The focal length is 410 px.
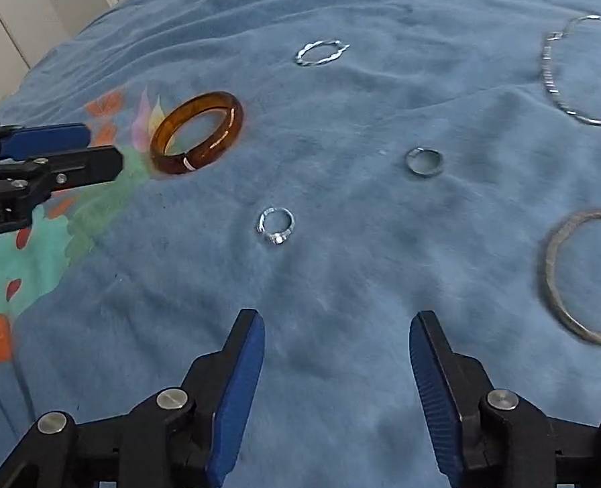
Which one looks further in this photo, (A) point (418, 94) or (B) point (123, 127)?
(B) point (123, 127)

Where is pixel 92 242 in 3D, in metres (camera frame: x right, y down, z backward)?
(-0.147, 0.001, -0.265)

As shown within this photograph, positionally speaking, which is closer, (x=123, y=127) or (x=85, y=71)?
(x=123, y=127)

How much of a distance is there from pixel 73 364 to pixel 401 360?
186mm

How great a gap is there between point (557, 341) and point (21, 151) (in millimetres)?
294

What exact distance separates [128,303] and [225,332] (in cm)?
7.0

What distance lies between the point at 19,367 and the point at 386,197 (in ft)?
0.845

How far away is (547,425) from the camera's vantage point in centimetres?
6.7

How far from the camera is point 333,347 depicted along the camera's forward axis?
18.0 centimetres

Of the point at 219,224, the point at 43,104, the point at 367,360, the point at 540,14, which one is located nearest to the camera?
the point at 367,360

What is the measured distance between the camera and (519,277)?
0.168 meters

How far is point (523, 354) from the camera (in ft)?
0.493

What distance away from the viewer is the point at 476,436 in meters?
0.071

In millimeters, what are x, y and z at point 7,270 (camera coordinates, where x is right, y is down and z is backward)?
(-247, 27, -284)

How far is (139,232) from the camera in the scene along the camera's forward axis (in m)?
0.255

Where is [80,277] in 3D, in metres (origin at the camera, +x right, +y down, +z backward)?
(-0.149, 0.024, -0.251)

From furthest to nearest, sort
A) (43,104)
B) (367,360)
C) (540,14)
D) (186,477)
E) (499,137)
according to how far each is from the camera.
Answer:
(43,104), (540,14), (499,137), (367,360), (186,477)

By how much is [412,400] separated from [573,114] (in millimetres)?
190

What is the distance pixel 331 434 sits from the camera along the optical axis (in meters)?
0.159

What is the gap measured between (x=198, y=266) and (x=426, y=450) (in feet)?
0.494

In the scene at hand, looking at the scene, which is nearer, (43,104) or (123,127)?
(123,127)

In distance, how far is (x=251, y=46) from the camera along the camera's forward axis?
32.7 cm

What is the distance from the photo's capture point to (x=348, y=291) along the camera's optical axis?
7.58 inches
